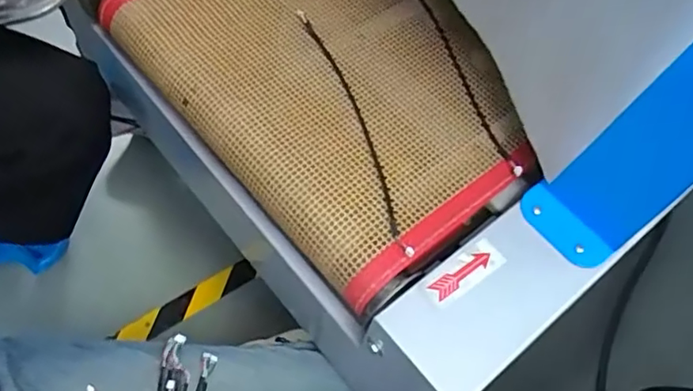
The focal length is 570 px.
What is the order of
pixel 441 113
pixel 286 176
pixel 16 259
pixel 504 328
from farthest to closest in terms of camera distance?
pixel 16 259
pixel 441 113
pixel 286 176
pixel 504 328

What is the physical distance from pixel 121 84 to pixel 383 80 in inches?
13.30

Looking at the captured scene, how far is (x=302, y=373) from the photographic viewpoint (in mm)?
547

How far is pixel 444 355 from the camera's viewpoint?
0.403 meters

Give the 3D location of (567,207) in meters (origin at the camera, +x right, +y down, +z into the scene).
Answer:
(0.179, 0.010, 0.468)

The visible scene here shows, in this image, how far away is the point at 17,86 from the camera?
0.546 m

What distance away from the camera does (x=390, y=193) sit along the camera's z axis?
19.09 inches

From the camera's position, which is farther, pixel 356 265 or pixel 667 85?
pixel 356 265

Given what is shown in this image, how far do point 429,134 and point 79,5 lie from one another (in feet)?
1.349

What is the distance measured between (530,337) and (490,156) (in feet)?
0.562

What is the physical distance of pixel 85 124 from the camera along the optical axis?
0.574 meters

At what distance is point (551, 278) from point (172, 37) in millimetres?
410

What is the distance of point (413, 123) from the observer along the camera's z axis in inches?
21.17

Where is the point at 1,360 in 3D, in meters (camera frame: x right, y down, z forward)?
(-0.264, 0.127, 0.435)

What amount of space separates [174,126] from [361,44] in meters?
0.208

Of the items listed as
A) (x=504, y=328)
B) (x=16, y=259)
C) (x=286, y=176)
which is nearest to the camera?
(x=504, y=328)

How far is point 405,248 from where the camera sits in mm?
450

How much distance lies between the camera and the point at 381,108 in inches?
21.48

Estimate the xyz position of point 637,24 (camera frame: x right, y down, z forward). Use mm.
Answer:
(336, -197, 674)

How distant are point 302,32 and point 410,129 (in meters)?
0.152

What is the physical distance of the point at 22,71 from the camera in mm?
555

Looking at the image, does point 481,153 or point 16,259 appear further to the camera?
point 16,259
